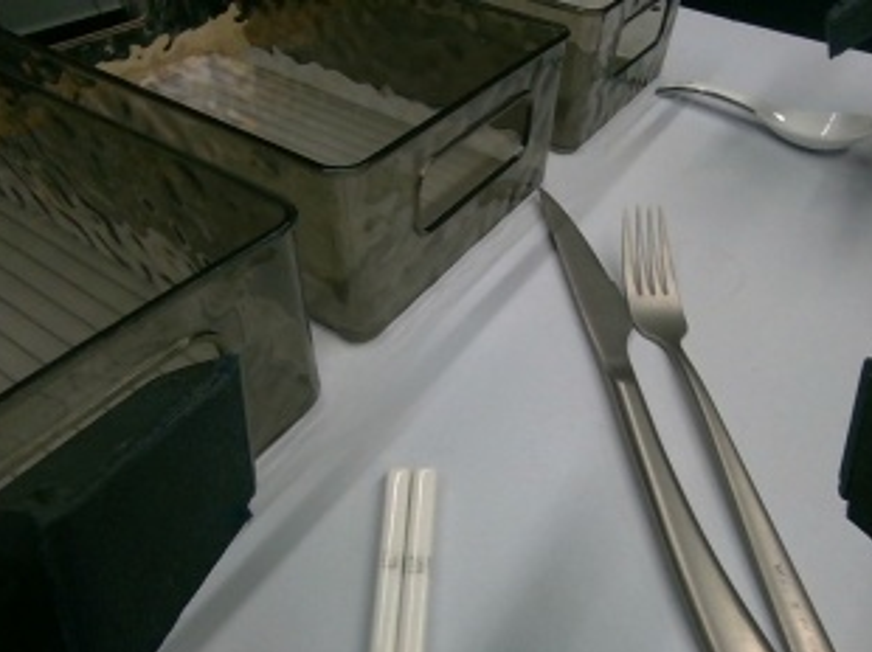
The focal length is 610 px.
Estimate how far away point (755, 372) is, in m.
0.243
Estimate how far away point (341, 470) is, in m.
0.200
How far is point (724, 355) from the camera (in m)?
0.248
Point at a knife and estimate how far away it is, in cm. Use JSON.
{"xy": [617, 369], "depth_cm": 23.3}
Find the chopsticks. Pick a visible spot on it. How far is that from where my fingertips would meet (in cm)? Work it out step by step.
Where the fingertips would meet: pixel (544, 378), depth ~ 11.4 cm
Chopsticks: pixel (403, 560), depth ~ 18.0 cm
Forward = object depth - fingertip depth = 18.0 - 11.4 = 6.6 cm
Right of the fingertips ~ -3.6 cm
Down from the fingertips ~ 5.8 cm
Distance = sqrt(forward**2 + right**2 + down**2) = sqrt(6.6**2 + (-3.6)**2 + 5.8**2) = 9.5 cm
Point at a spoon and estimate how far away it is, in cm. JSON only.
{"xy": [783, 122], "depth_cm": 37.3}
